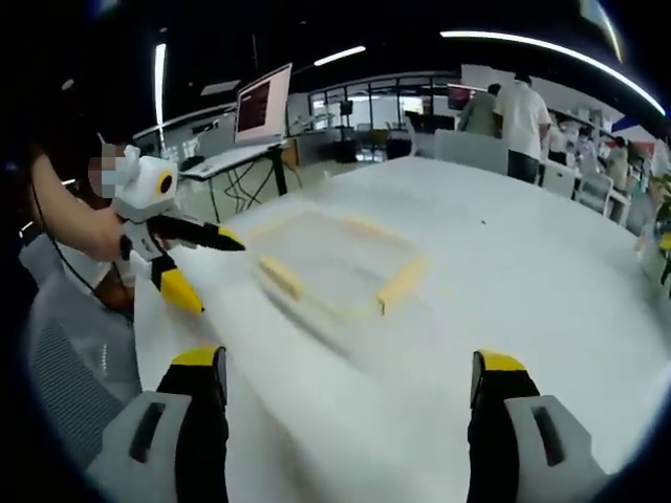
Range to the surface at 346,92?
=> 431.9 cm
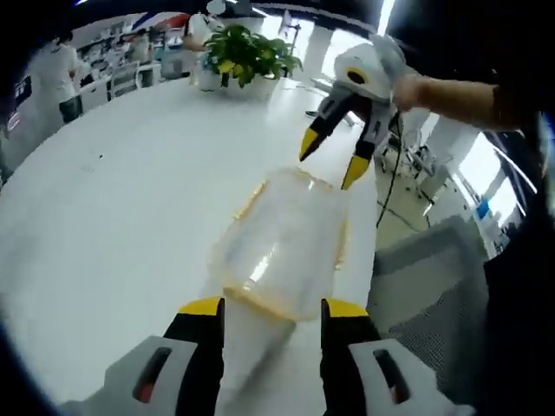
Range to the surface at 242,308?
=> 18.3 cm
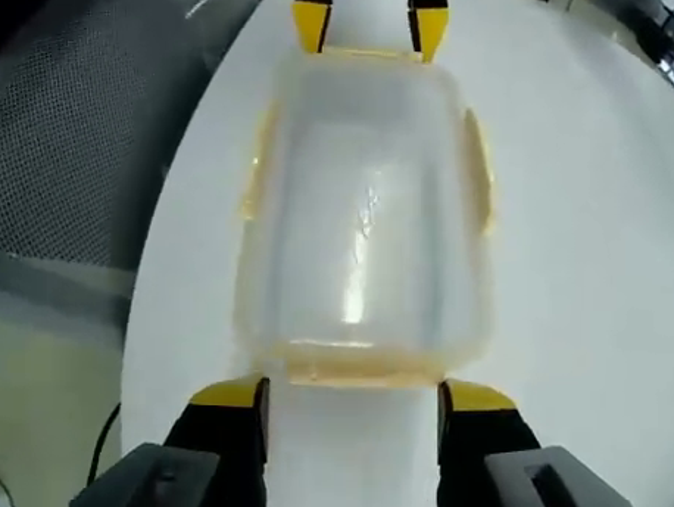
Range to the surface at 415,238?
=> 20.4 cm
